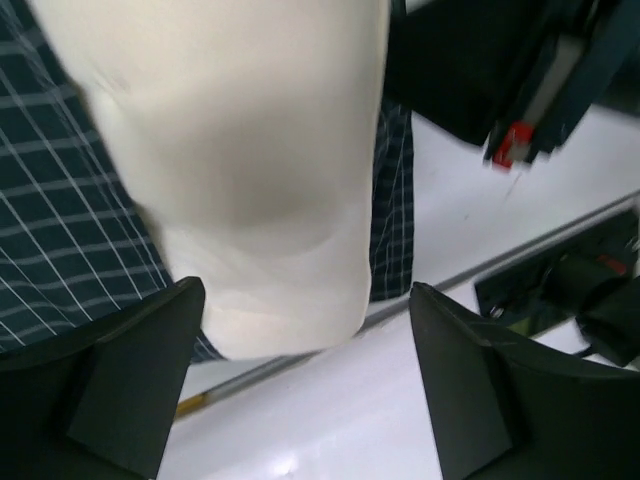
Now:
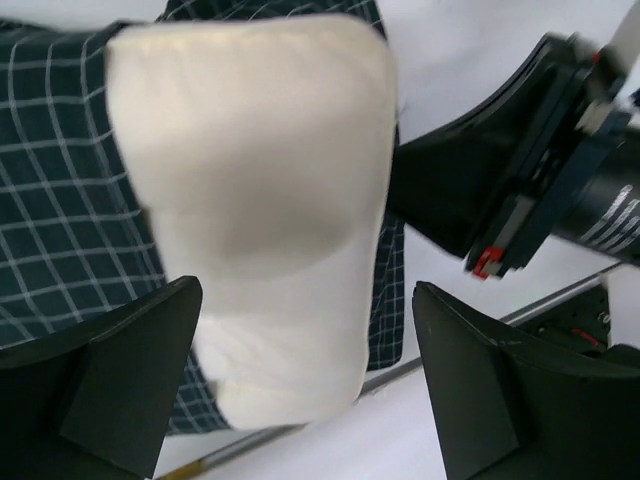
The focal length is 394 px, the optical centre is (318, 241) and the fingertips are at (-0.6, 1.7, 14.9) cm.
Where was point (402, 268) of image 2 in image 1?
[411, 191]
